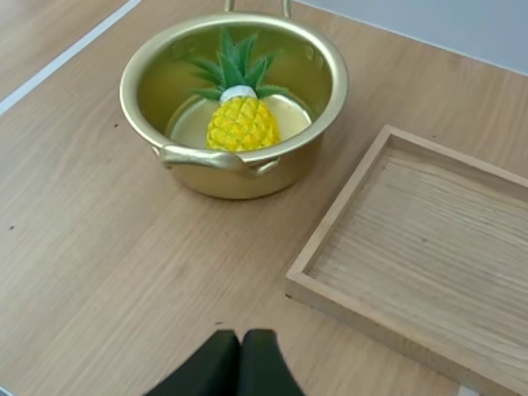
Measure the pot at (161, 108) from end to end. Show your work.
Actual size ≈ 15.8 cm
Opposite edges: (183, 23), (304, 176)
Size in the image = √((304 − 183)² + (176 − 23)²) = 195 px
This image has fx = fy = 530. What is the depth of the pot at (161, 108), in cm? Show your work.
Distance = focal length × actual size / size in the image = 530 × 15.8 / 195 = 42.9 cm
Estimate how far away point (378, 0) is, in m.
0.516
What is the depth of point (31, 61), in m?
0.504
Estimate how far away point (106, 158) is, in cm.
43.2
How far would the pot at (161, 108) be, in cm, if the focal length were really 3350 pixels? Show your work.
Distance = focal length × actual size / size in the image = 3350 × 15.8 / 195 = 271.4 cm
